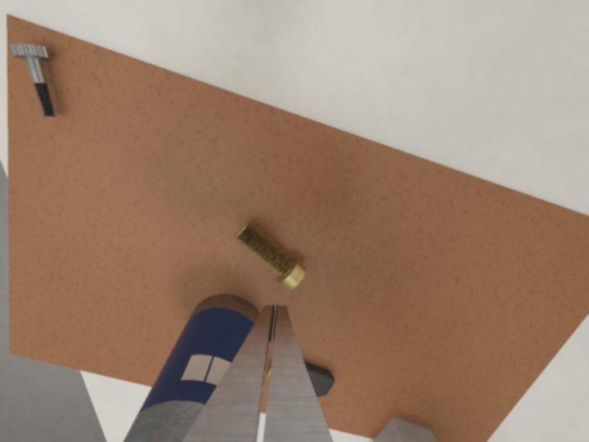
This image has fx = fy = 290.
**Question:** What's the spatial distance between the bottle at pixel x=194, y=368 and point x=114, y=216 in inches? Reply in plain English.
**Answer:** From the bottle at pixel x=194, y=368 to point x=114, y=216 it is 4.0 inches.

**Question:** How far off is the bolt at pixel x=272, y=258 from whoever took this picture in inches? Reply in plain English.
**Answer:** The camera sees the bolt at pixel x=272, y=258 at a depth of 6.6 inches.

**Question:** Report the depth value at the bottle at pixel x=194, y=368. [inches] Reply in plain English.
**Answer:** The estimated depth of the bottle at pixel x=194, y=368 from the camera is 5.3 inches.

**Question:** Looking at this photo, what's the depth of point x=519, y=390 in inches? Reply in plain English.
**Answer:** The camera is separated from point x=519, y=390 by 8.6 inches.

